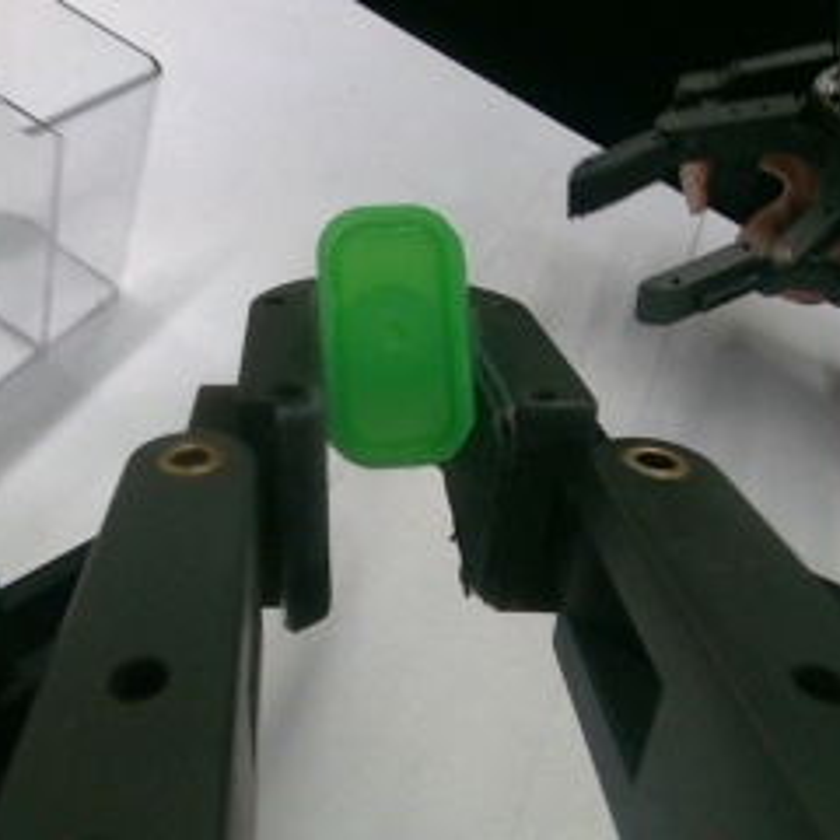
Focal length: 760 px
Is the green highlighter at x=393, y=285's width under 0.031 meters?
Yes.
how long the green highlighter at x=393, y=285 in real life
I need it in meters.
Roughly 0.030 meters.
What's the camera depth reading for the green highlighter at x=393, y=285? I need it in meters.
Roughly 0.090 meters.
